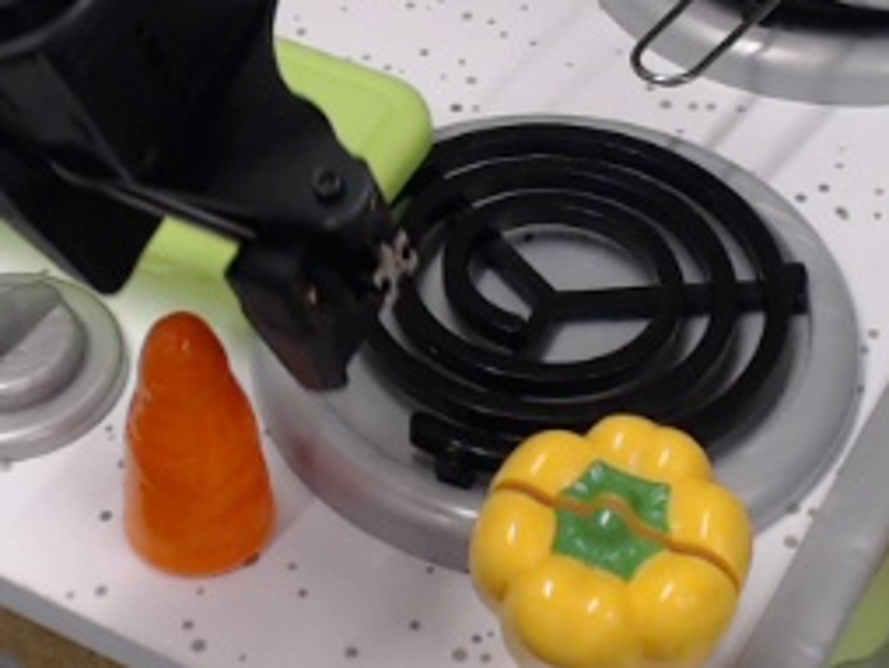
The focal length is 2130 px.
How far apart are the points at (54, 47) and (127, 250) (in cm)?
11.3
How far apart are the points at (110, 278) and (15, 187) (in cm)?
4.1
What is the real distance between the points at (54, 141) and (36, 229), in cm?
4.7
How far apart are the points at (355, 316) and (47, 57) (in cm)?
9.4
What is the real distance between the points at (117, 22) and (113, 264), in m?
0.100
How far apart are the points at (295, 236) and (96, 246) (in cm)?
7.7
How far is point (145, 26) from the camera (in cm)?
33.7
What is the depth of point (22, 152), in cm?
38.6
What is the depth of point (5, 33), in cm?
31.4
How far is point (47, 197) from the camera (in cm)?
39.7
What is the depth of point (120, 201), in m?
0.417
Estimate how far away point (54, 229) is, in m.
0.402
